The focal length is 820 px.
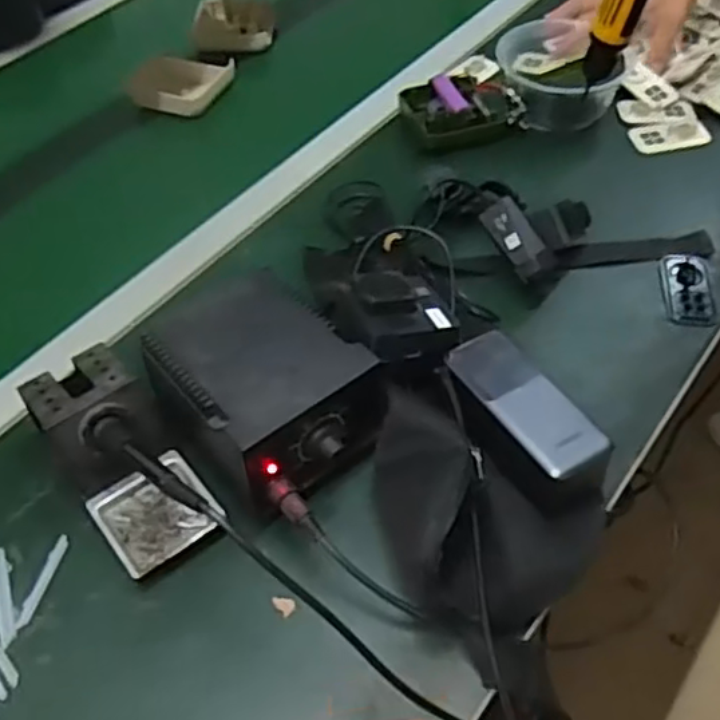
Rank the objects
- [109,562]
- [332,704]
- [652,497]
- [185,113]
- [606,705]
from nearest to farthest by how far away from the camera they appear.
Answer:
[332,704] < [109,562] < [185,113] < [606,705] < [652,497]

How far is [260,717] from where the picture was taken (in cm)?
49.0

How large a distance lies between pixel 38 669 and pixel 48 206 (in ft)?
1.603

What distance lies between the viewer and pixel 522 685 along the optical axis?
1.661 ft

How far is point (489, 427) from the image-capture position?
1.835ft

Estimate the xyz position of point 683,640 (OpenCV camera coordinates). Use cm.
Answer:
(48.9, 42.4, 124.4)

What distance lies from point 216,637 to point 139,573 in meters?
0.065

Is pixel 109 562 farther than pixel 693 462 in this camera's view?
No

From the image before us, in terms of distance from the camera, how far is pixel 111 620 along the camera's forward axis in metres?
0.524

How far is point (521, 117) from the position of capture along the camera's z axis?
32.78 inches

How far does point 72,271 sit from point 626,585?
0.938 meters

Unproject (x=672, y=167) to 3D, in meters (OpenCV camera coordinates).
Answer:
(0.321, -0.197, 0.837)

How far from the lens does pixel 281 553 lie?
555 mm

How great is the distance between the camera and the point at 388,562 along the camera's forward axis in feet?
1.822

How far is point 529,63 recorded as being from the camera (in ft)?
3.104

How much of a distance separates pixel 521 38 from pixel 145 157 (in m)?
0.460

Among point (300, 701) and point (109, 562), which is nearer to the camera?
point (300, 701)

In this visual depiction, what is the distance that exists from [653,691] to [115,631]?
3.103 feet

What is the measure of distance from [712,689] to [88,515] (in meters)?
1.036

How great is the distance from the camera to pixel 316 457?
55.3 centimetres

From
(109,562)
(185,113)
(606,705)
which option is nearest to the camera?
(109,562)

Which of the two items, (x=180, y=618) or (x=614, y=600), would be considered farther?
(x=614, y=600)

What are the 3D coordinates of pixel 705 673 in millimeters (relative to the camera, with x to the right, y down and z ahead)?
(516, 468, 1226)
